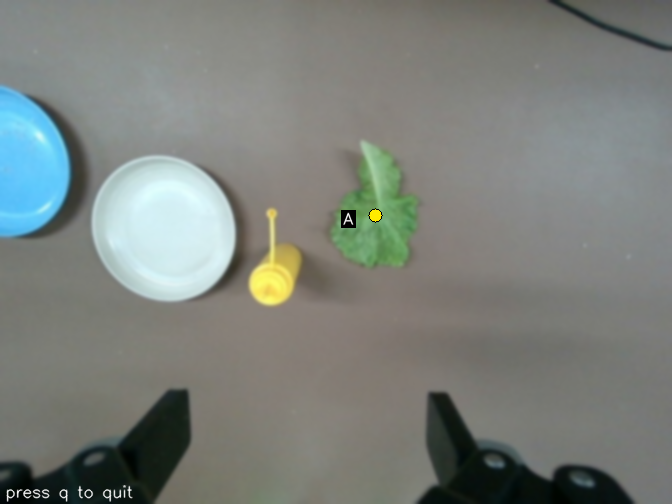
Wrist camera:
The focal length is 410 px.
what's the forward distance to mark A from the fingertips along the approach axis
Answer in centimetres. Approx. 38.9 cm.
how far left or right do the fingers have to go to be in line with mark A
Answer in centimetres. Best guess: 6.3 cm to the right.
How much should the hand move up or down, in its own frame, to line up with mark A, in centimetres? Jog 6.6 cm up.
